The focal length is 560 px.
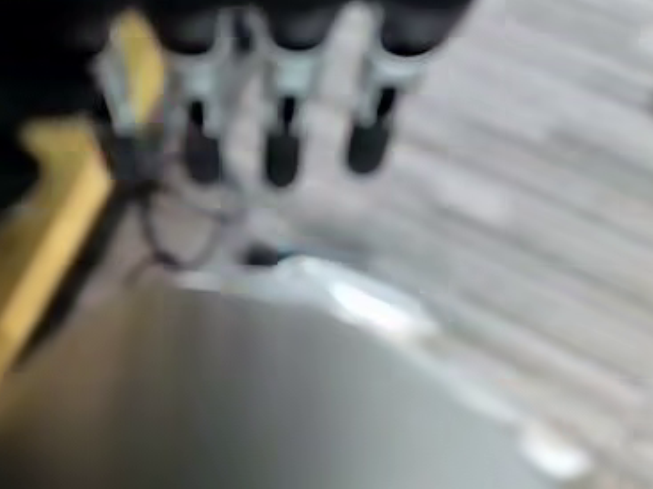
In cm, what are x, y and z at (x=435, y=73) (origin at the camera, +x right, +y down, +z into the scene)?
(12.8, -20.6, 70.9)

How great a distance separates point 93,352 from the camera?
117 mm

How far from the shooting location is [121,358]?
11.9cm

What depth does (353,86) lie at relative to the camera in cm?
71.2

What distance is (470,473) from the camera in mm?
110

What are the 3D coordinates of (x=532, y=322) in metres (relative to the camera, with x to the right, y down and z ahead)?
(0.225, 0.087, 0.655)

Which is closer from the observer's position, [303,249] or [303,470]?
[303,470]

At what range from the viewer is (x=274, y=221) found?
0.685 meters

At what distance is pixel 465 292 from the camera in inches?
26.09

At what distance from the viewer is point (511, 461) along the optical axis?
0.377 feet

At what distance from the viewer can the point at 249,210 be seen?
0.689 meters

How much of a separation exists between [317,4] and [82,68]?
0.135 ft

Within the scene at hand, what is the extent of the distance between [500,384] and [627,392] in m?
0.126

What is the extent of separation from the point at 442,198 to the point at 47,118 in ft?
2.091

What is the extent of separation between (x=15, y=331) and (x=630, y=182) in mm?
697

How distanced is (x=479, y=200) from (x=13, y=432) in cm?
62.6

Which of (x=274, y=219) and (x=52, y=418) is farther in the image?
(x=274, y=219)

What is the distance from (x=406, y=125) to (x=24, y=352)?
55.7cm

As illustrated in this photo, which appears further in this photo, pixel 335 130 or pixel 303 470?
pixel 335 130

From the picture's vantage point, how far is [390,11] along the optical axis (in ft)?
0.320

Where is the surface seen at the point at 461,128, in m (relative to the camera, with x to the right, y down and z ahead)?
(0.157, -0.136, 0.696)
